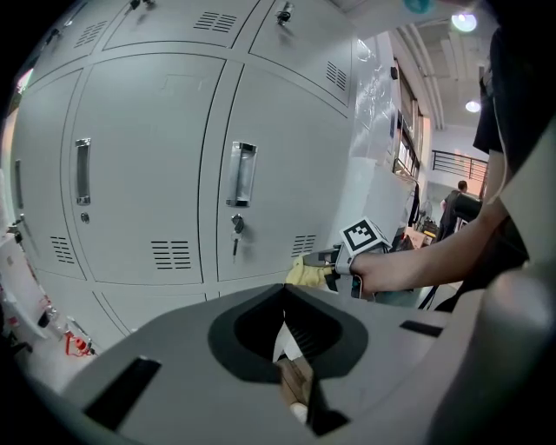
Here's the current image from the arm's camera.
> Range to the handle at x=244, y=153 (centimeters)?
The camera is 19.7 centimeters from the handle at x=244, y=153.
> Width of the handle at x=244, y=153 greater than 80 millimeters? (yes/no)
no
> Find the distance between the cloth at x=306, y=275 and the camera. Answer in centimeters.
That's 30.5 centimeters.
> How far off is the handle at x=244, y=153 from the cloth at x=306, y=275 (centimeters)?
Approximately 29.5 centimeters.
